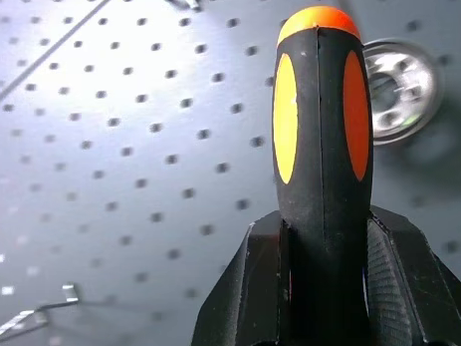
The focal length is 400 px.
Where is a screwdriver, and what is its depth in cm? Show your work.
Location: (323, 125)
Edge pixels: (282, 216), (368, 214)
Span in pixels = √((368 - 282)² + (216 - 214)²) = 86 px
True span ≈ 2.0 cm
Depth = focal length · true span / span in pixels = 400 · 2.0 / 86 = 9.3 cm
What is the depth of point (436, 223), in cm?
18.0
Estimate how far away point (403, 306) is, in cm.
6.5
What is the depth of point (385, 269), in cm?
7.4
